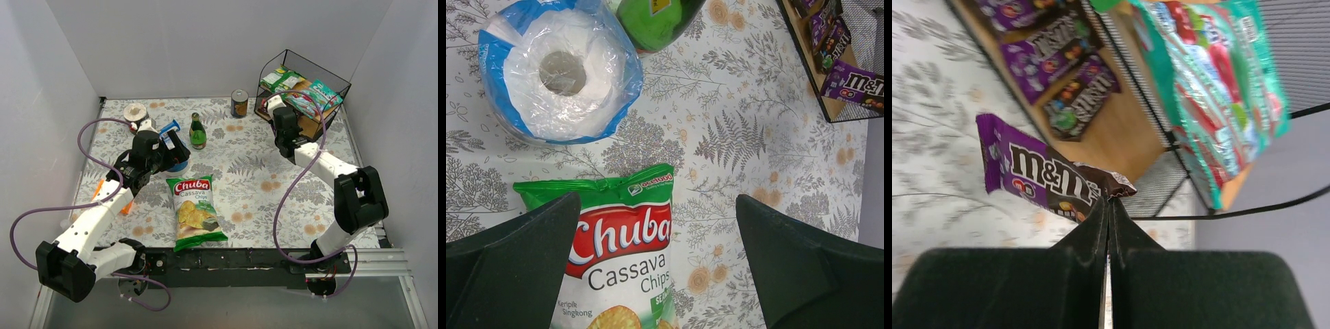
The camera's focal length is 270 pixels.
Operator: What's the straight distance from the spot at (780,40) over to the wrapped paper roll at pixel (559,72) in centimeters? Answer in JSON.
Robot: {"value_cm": 44.4}
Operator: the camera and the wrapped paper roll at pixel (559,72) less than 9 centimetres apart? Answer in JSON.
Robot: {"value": false}
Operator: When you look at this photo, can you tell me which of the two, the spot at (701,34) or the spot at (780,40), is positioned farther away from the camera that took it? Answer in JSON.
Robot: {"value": "spot at (780,40)"}
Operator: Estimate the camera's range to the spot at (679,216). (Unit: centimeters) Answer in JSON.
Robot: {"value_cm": 38.5}
